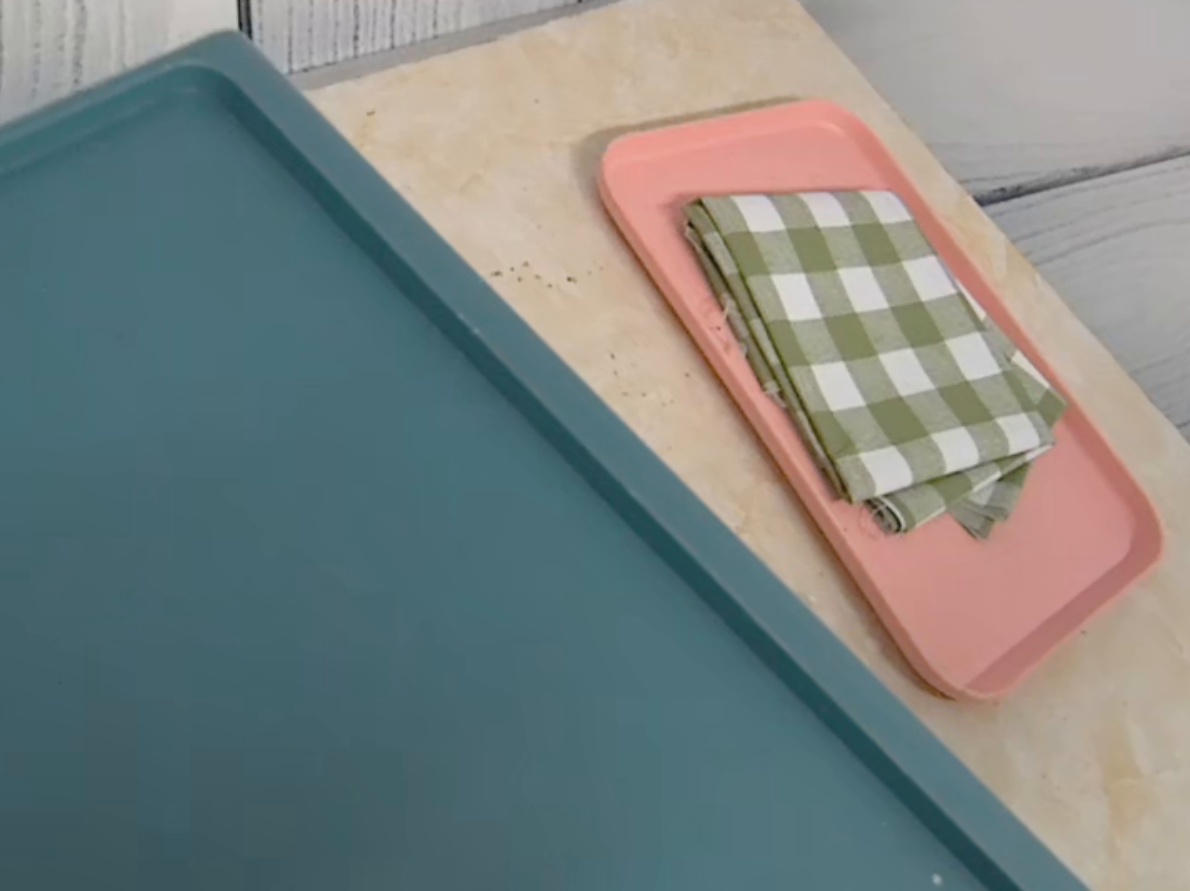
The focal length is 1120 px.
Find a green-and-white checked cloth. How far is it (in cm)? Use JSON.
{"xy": [917, 400], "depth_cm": 54.4}
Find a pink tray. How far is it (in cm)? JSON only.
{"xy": [974, 602], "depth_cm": 51.1}
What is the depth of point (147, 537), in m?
0.14
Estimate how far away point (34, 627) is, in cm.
12.7
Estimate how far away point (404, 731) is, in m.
0.14
